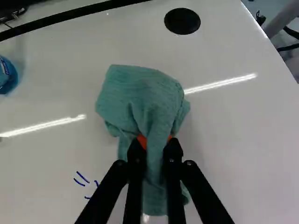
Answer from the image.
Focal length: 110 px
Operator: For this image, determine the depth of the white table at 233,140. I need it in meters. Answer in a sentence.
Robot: The white table at 233,140 has a depth from the camera of 0.207 m.
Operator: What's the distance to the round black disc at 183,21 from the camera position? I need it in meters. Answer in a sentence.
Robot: The z-distance from the camera to the round black disc at 183,21 is 0.276 m.
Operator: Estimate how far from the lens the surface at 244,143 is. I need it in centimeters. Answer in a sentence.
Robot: The estimated depth of the surface at 244,143 from the camera is 20.6 cm.
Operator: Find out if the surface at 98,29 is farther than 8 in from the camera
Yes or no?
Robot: yes
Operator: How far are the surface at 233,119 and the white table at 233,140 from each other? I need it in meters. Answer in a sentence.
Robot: A straight line from the surface at 233,119 to the white table at 233,140 would be 0.041 m long.
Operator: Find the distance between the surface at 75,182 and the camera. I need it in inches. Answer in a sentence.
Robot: Along the camera's viewing axis, the surface at 75,182 is 7.5 in out.
